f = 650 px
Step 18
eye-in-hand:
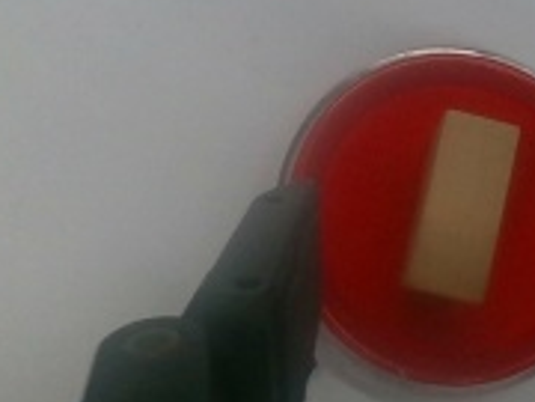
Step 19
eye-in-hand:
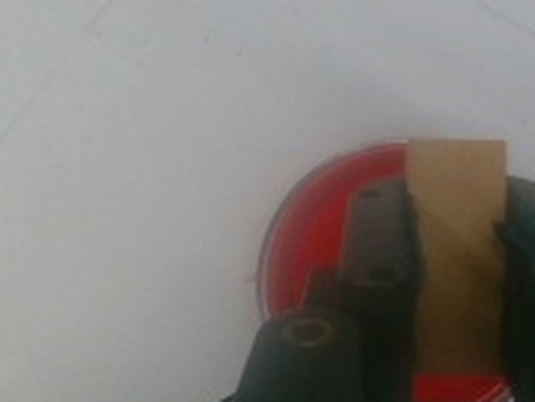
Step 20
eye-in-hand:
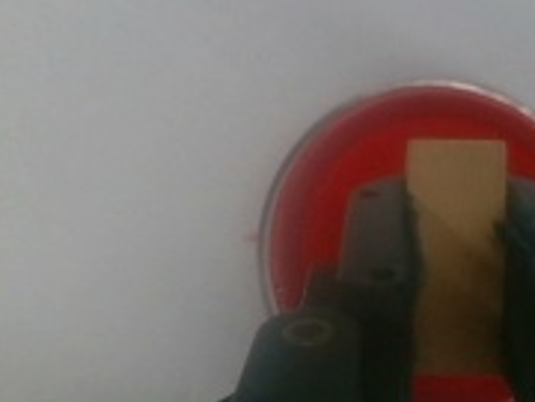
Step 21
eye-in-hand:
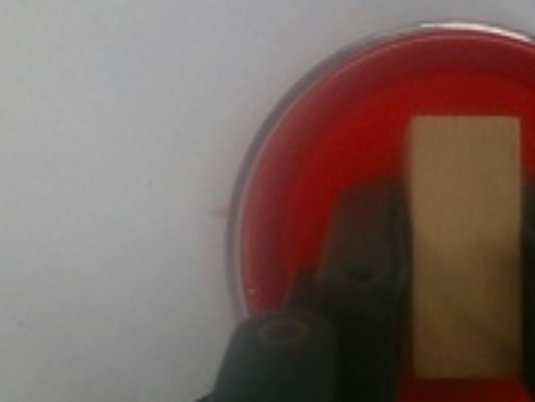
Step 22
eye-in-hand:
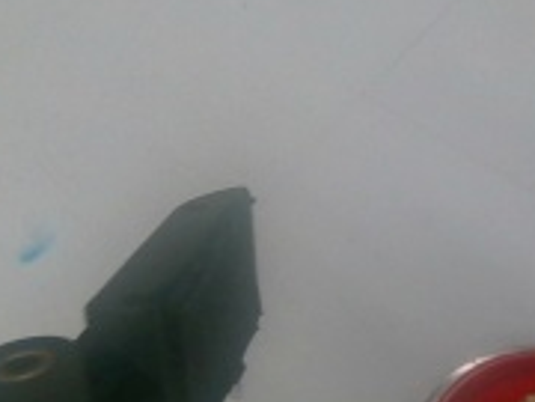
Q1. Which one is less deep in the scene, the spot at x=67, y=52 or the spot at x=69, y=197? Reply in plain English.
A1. The spot at x=67, y=52 and the spot at x=69, y=197 differ in depth, and the closer of them is the spot at x=69, y=197.

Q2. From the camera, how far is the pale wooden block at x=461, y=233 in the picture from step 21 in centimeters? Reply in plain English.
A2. The distance between the camera and the pale wooden block at x=461, y=233 in the picture from step 21 comes out to 7.1 cm.

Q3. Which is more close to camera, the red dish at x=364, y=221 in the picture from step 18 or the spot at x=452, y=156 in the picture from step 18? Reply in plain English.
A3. Between the red dish at x=364, y=221 in the picture from step 18 and the spot at x=452, y=156 in the picture from step 18, the one more in the foreground is the spot at x=452, y=156 in the picture from step 18.

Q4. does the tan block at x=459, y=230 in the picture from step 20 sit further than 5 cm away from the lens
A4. yes

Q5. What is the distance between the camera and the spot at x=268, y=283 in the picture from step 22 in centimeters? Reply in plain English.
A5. The estimated depth of the spot at x=268, y=283 in the picture from step 22 from the camera is 20.7 cm.

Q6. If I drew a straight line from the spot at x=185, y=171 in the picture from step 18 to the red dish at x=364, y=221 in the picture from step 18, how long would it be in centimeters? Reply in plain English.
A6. As the crow flies, the spot at x=185, y=171 in the picture from step 18 to the red dish at x=364, y=221 in the picture from step 18 is 4.6 cm.

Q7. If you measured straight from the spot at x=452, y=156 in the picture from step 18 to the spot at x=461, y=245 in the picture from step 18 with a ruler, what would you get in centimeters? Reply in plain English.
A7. distance from the spot at x=452, y=156 in the picture from step 18 to the spot at x=461, y=245 in the picture from step 18 is roughly 1.7 cm

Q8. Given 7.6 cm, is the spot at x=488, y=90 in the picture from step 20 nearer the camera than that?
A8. no

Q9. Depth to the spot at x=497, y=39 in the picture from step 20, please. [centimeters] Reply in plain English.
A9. The z-distance from the camera to the spot at x=497, y=39 in the picture from step 20 is 16.1 cm.

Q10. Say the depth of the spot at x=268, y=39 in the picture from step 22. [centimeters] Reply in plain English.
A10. From the lens, the spot at x=268, y=39 in the picture from step 22 is about 26.6 cm away.

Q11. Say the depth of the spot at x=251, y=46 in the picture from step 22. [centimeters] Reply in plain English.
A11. The depth of the spot at x=251, y=46 in the picture from step 22 is 26.5 cm.

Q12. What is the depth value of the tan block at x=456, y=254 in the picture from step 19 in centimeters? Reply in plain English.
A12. The photo places the tan block at x=456, y=254 in the picture from step 19 at a depth of 9.0 cm.

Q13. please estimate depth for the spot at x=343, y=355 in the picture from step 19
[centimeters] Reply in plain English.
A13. The depth of the spot at x=343, y=355 in the picture from step 19 is 6.6 cm.

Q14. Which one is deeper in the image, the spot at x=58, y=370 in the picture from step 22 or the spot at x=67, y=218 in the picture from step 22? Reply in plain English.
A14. Between the spot at x=67, y=218 in the picture from step 22 and the spot at x=58, y=370 in the picture from step 22, the greater distance from the camera belongs to the spot at x=67, y=218 in the picture from step 22.

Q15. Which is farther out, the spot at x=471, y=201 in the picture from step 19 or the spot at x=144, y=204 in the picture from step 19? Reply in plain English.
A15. Between the spot at x=144, y=204 in the picture from step 19 and the spot at x=471, y=201 in the picture from step 19, the one that lies farther from the camera is the spot at x=144, y=204 in the picture from step 19.

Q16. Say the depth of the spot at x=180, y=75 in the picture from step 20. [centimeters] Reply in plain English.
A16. The photo places the spot at x=180, y=75 in the picture from step 20 at a depth of 16.7 cm.

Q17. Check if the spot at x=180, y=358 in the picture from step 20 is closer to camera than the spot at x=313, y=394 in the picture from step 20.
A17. no

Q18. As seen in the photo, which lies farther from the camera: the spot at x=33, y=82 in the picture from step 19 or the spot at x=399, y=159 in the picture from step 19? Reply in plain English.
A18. Ranking the spot at x=33, y=82 in the picture from step 19 and the spot at x=399, y=159 in the picture from step 19 by depth, the farther comes out as the spot at x=33, y=82 in the picture from step 19.

